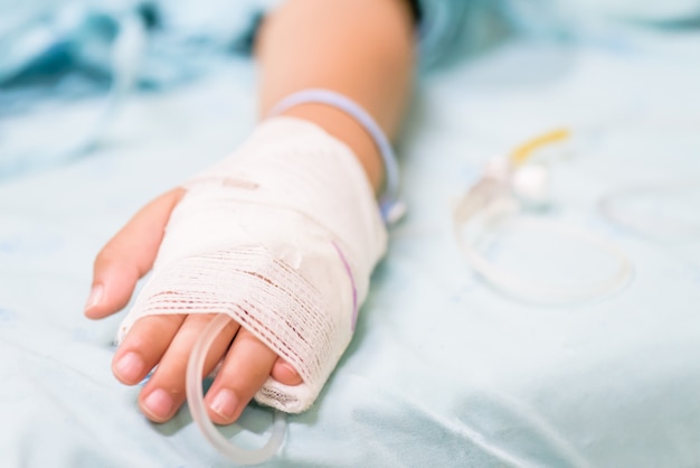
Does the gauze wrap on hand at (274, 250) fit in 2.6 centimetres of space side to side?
No.
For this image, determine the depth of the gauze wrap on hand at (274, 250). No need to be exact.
Roughly 32 centimetres.
